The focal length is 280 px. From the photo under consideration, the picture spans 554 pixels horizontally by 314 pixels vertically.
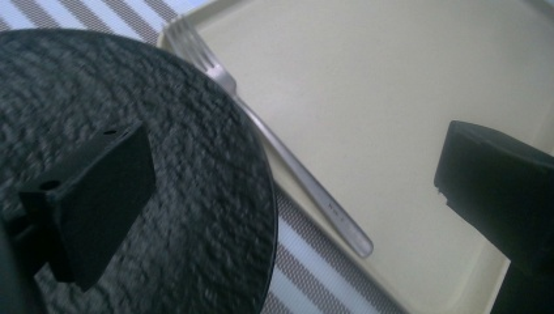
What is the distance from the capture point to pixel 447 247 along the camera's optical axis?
0.616 ft

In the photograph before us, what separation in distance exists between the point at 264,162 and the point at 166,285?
77 mm

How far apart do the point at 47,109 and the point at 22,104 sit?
0.011m

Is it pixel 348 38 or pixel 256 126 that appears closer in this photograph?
pixel 256 126

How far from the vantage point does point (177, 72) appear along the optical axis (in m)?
0.169

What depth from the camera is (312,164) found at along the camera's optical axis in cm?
18.8

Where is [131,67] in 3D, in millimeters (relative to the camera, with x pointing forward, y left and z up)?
(165, 85, 52)

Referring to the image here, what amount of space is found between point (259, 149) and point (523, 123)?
24.7 cm

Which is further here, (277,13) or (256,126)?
(277,13)

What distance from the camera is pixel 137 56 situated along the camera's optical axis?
0.167 meters

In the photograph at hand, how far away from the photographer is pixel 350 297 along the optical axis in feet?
0.532

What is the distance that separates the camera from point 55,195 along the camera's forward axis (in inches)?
2.10

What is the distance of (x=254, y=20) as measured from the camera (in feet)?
0.731

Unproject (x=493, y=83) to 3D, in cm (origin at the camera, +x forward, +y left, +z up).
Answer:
(25.9, -20.1, 6.8)

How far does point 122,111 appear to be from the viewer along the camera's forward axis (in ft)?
0.527

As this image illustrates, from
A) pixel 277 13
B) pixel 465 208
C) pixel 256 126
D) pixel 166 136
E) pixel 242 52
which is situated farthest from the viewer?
pixel 277 13

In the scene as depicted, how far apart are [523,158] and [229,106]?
13.5 cm
